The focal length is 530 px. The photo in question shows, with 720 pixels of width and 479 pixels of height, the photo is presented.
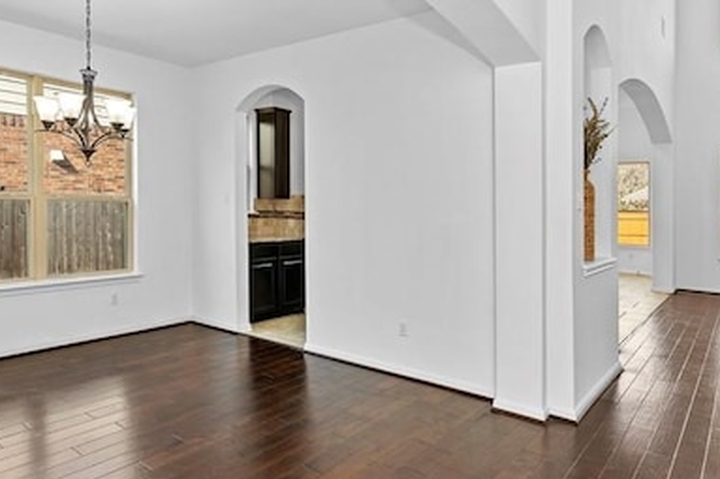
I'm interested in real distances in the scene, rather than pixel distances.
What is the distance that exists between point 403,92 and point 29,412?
3.62 m

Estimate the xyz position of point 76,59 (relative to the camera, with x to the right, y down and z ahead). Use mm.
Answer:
(-2807, -1782, 4843)

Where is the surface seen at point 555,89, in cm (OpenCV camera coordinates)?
(121, -96, 344)

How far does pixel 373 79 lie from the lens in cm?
453

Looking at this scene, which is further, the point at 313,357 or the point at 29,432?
the point at 313,357

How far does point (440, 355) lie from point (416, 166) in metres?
1.51

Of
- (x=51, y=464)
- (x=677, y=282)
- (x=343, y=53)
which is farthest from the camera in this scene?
(x=677, y=282)

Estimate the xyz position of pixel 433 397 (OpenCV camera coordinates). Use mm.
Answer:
(506, 1135, 3929)

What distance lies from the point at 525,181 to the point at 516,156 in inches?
6.8

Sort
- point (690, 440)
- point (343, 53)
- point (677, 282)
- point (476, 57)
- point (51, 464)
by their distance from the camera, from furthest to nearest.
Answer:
point (677, 282) > point (343, 53) > point (476, 57) > point (690, 440) > point (51, 464)

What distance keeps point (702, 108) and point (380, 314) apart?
692 cm

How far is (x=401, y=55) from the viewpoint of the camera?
171 inches

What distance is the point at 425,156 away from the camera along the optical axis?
4.26 m

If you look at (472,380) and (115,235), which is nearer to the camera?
(472,380)

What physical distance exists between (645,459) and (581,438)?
0.32 m

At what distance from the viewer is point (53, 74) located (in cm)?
470

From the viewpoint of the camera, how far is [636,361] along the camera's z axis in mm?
4950

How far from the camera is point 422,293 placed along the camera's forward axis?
170 inches

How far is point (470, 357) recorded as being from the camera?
13.4 ft

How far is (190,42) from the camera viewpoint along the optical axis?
4983 mm

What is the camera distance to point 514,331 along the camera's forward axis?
3.63m

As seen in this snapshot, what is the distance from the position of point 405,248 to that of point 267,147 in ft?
11.4

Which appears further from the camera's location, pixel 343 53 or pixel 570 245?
pixel 343 53
